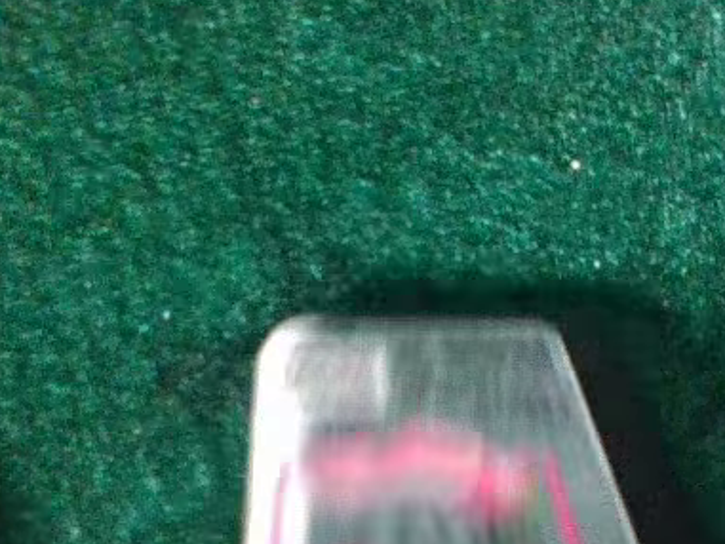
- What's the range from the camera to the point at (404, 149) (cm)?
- About 14.3 centimetres from the camera.
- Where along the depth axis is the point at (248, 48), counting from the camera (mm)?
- I'd say 142 millimetres.
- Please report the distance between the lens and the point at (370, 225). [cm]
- The depth is 14.6 centimetres.
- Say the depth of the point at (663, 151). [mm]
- 141 millimetres or so.
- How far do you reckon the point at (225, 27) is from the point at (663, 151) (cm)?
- About 5.5 centimetres apart.
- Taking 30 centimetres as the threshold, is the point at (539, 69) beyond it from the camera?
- No.
